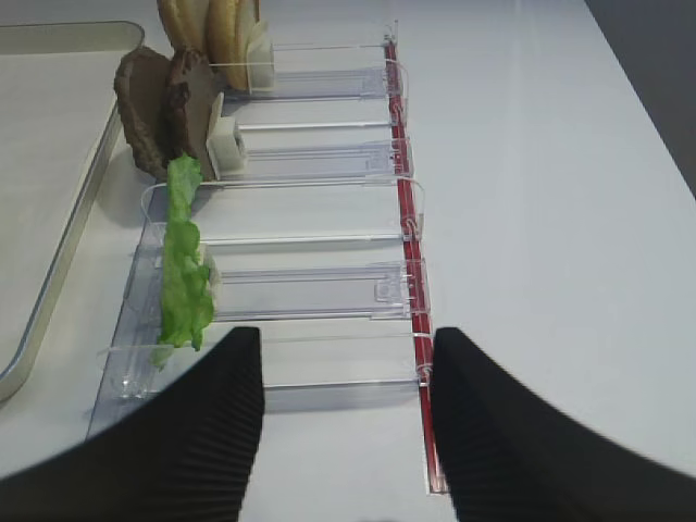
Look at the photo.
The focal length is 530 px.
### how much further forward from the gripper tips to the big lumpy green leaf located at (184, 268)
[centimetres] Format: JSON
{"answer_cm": 11.5}

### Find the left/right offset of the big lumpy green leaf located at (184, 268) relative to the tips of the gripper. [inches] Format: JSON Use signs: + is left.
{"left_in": 2.9}

